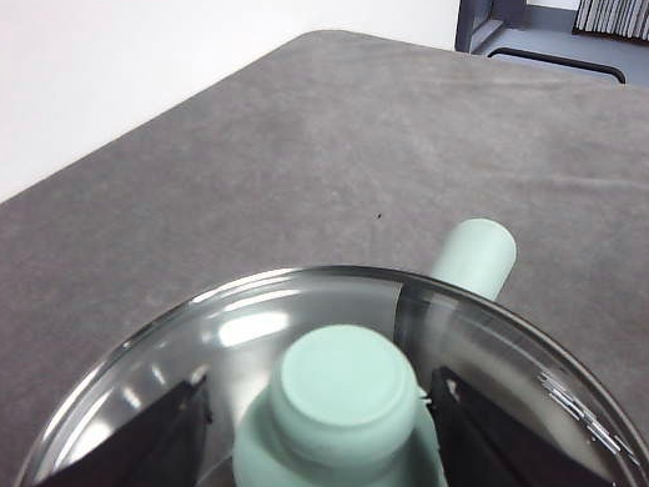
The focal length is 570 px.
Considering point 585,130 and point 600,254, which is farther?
point 585,130

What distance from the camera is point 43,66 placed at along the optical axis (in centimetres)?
48.2

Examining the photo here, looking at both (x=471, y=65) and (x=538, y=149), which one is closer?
(x=538, y=149)

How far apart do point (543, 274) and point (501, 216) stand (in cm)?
7.2

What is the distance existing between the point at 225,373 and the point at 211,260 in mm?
249

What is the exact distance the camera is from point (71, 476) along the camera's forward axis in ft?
0.265

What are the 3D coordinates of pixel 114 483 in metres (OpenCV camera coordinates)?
(-0.029, 0.033, 0.079)

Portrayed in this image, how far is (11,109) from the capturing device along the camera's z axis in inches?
18.51

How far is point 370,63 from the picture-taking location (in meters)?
0.713

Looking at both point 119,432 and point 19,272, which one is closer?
point 119,432

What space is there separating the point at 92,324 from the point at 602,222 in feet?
1.287

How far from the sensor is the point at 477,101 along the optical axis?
62.8 cm

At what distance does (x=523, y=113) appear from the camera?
60.9 cm

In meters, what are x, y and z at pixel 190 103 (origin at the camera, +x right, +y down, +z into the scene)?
(-0.149, -0.156, 0.631)

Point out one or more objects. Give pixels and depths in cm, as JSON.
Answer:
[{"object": "mint knob", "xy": [342, 395], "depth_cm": 11.1}]

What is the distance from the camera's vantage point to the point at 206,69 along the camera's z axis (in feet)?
2.141

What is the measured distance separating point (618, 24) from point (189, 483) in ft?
10.853

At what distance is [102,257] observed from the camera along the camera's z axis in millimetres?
428
